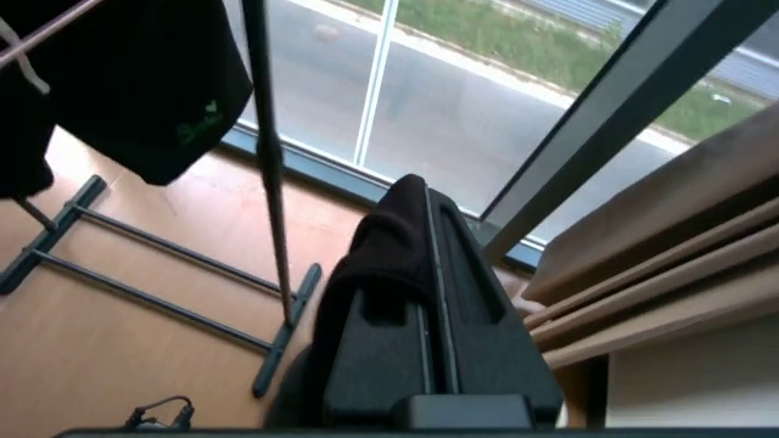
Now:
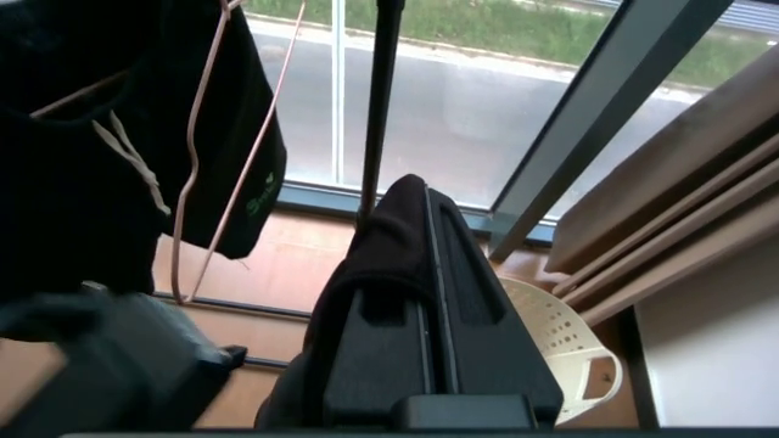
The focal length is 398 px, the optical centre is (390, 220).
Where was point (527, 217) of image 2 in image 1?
[508, 232]
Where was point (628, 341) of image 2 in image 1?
[595, 394]
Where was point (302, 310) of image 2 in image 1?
[253, 274]
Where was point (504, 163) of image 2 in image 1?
[503, 170]
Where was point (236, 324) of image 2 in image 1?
[179, 270]
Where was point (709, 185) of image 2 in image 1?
[716, 230]
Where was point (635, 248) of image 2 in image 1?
[620, 290]
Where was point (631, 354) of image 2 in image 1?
[593, 410]
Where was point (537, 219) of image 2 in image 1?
[519, 237]
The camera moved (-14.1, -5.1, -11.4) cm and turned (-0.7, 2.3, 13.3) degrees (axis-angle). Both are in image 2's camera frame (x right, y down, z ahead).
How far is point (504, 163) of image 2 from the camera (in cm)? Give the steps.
Same point in image 1: (503, 170)
Lens distortion: small
With the camera's turn undone = (503, 170) rotated by (0.7, -2.3, -13.3) degrees = (471, 143)
Shift in x = 471 - 504 = -33 px
Pixels from centre = 471 - 390 = 81 px
Depth = (focal length · move right - pixels from centre · move ahead) / shift = (398 · (-14.1) - 81 · (-11.4)) / (-33) = (-5611.8 - (-923.4)) / (-33) = -4688.4 / (-33) = 142.1 cm
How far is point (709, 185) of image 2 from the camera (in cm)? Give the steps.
Same point in image 1: (716, 230)
Lens distortion: small
With the camera's turn undone = (716, 230) rotated by (0.7, -2.3, -13.3) degrees = (684, 154)
Shift in y = 154 - 185 = -31 px
Pixels from centre = 154 - 220 = -66 px
Depth = (focal length · move down - pixels from centre · move ahead) / shift = (398 · (-5.1) - (-66) · (-11.4)) / (-31) = (-2029.8 - 752.4) / (-31) = -2782.2 / (-31) = 89.7 cm
